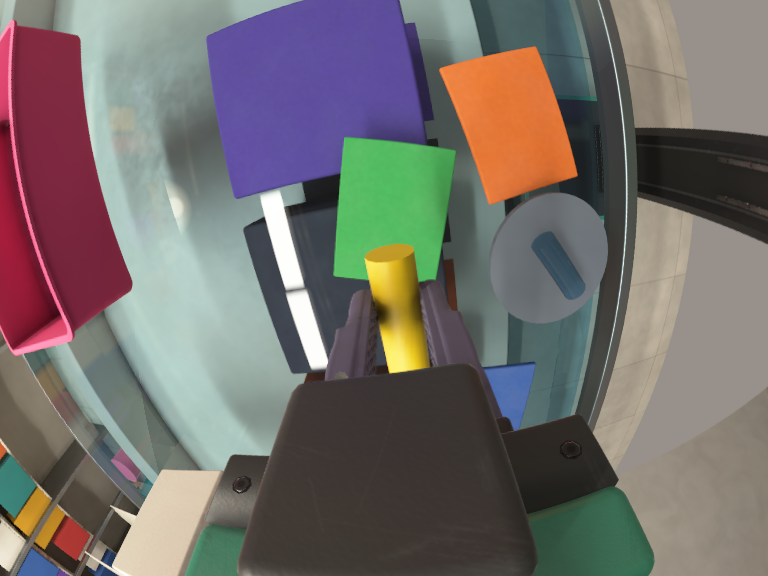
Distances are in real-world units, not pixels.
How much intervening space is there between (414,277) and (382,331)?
0.03 meters

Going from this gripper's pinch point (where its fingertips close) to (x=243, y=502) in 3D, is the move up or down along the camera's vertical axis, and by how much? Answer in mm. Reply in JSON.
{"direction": "down", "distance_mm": 37}

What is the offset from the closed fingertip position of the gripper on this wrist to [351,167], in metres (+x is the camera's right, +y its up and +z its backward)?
(-0.033, 0.102, -0.072)

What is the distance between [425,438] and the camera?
0.04m

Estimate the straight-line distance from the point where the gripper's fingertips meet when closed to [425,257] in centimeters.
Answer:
10.9

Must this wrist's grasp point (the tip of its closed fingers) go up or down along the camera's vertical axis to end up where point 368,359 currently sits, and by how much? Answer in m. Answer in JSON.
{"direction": "down", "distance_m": 0.020}

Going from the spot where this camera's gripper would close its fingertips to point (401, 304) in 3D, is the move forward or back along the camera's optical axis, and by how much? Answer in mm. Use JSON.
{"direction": "back", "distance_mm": 18}

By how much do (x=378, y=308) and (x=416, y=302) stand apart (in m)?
0.02

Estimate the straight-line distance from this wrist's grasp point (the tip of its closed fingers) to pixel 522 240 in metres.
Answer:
0.14

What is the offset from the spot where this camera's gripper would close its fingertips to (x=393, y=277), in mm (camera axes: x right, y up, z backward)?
(-3, 11, 24)

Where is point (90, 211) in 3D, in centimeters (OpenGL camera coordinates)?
(-30.7, 8.0, -22.6)

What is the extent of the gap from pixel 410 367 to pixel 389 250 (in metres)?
0.06

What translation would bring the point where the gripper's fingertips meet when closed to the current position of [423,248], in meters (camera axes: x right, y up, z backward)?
(0.026, 0.039, -0.098)

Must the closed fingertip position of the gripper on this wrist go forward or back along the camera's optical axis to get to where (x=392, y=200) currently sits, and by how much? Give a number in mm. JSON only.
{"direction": "forward", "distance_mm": 82}

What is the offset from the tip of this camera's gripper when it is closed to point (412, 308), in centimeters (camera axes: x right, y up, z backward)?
(0.6, -0.4, 1.5)

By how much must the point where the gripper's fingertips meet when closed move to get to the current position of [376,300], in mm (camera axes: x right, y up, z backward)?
(-11, 0, 14)

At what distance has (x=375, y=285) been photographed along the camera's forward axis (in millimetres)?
150

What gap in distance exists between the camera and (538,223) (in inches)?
9.25

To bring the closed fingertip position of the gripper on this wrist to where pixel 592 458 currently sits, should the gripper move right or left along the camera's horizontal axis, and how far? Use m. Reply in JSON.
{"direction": "right", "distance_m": 0.032}

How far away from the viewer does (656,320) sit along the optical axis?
126.2cm
